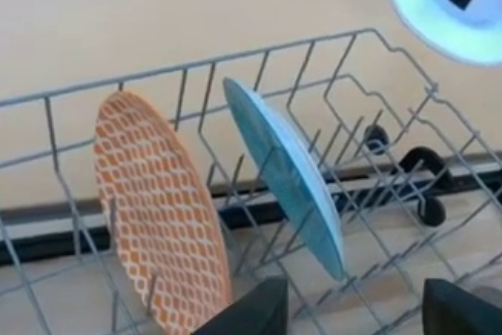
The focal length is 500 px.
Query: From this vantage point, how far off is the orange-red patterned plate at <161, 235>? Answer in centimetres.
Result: Maybe 41.0 centimetres.
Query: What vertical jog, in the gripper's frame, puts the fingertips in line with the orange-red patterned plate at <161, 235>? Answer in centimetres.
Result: Shift 9.9 centimetres down.
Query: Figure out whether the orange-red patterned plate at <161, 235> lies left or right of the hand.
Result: It's left for the orange-red patterned plate at <161, 235>.
